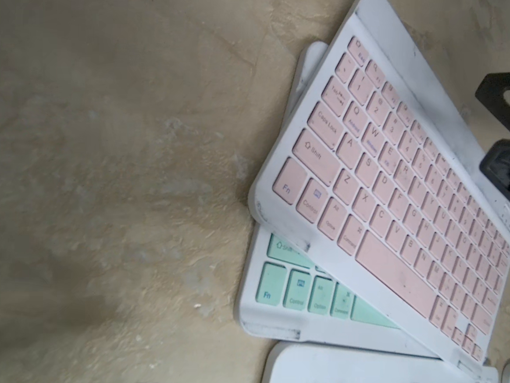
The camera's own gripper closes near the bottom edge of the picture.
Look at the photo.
The mint-green keypad located at [323, 286] lies to the gripper's right.
To be level with the mint-green keypad located at [323, 286], the gripper must still advance 65 mm.
